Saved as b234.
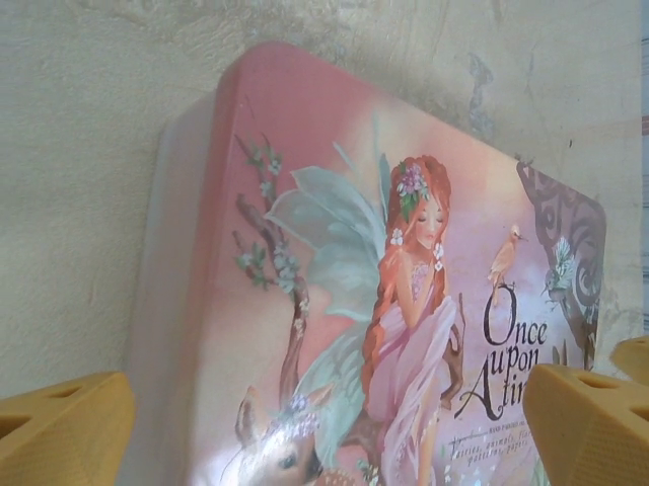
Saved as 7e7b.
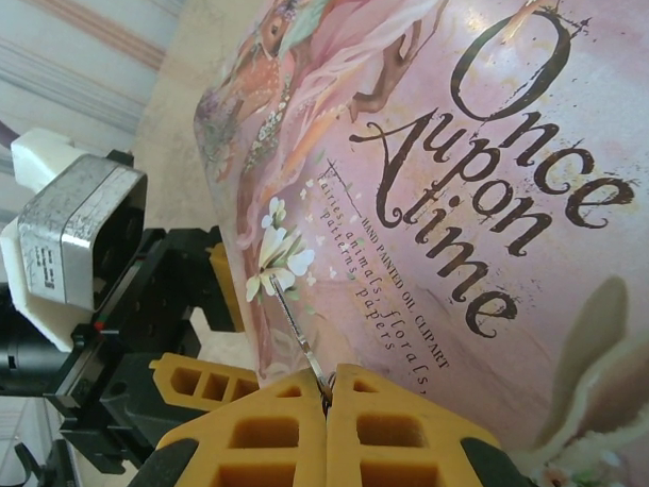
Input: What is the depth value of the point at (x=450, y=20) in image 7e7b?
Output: 12.9cm
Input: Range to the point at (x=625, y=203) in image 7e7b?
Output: 8.7cm
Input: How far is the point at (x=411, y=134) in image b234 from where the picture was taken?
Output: 13.5cm
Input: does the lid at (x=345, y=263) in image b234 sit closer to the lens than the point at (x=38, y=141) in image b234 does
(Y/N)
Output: Y
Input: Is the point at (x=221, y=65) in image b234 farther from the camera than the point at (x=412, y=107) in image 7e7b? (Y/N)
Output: Y
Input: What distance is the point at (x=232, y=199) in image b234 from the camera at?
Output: 9.8cm
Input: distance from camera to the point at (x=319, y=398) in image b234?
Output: 11.6cm
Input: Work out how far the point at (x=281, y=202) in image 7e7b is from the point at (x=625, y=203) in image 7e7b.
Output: 10.5cm
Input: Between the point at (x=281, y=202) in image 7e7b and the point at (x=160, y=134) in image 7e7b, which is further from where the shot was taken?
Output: The point at (x=160, y=134) in image 7e7b
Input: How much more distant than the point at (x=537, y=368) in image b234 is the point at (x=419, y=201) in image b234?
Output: 5.0cm
